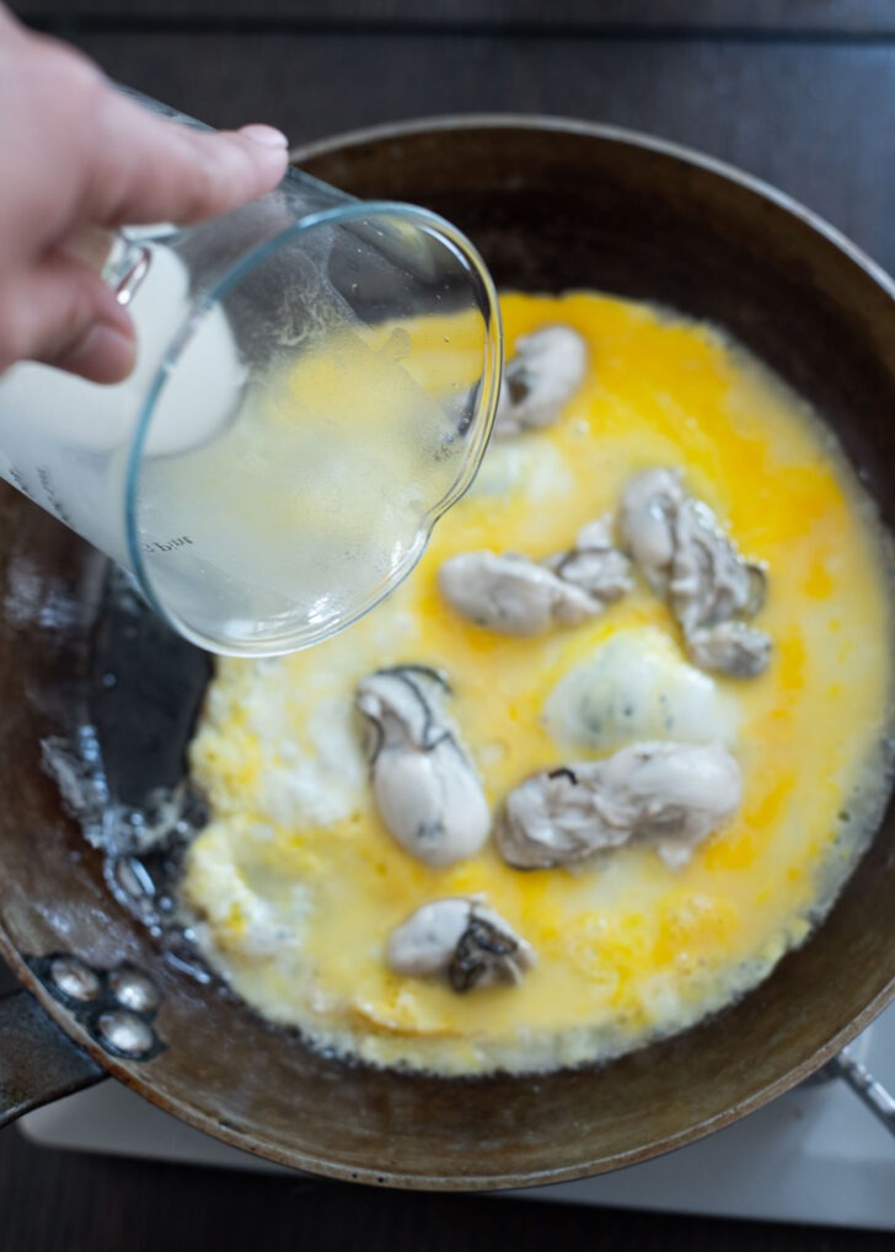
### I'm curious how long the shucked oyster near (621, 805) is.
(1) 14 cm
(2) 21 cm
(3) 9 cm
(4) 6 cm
(4) 6 cm

